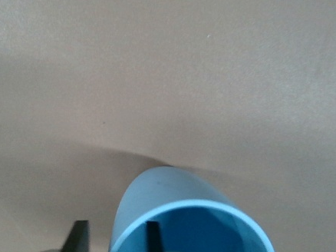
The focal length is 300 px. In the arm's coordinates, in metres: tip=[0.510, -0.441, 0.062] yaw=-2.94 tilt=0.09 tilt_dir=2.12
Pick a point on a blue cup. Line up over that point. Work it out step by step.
Blue cup: at (190, 219)
Going straight down, the gripper lands at: (115, 250)
Gap right in the picture ≈ 0.053 m
Gap up in the picture ≈ -0.010 m (measured parallel to the ground, though from here the point appears above the landing spot)
Picture right, in the arm's axes = (cos(yaw), sin(yaw)) = (cos(-2.94), sin(-2.94)) = (-0.980, -0.200)
Picture up, in the arm's axes = (-sin(yaw), cos(yaw)) = (0.200, -0.980)
Move = gap right × picture right + gap up × picture up = 0.053 × (-0.980, -0.200) + (-0.010) × (0.200, -0.980) = (-0.054, -0.001) m
Target = tip + move = (0.510, -0.441) + (-0.054, -0.001) = (0.456, -0.442) m
Distance to move = √((-0.054)² + (-0.001)²) = 0.054 m
Lined up to begin with (within 0.02 m)? 0.054 ≥ 0.02, so no
